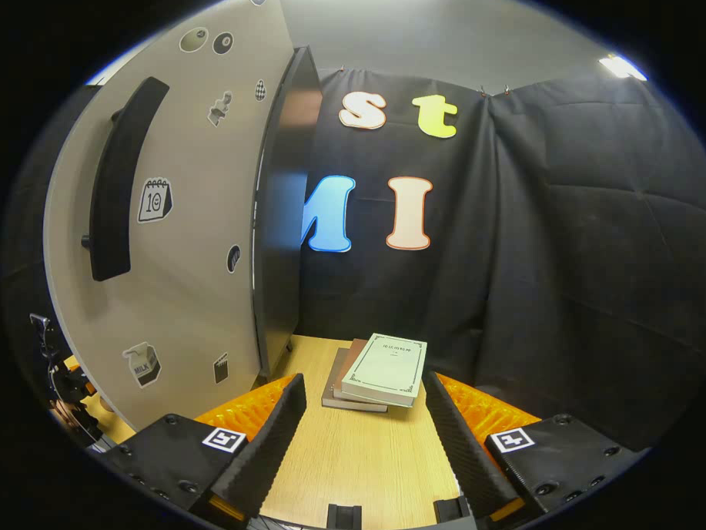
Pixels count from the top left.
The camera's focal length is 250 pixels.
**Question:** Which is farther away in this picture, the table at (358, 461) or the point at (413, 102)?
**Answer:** point at (413, 102)

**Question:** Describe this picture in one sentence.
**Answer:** A robot gripper reaches over a light wooden table toward a small stack of books, with a sticker-covered pale panel with a black handle on the left and colourful letters on a black curtain behind.

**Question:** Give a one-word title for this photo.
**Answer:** Books

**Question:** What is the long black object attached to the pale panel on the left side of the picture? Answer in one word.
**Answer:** Handle

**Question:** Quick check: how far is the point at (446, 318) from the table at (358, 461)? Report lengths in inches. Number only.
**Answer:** 24.9

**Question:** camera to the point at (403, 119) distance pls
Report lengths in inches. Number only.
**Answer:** 30.3

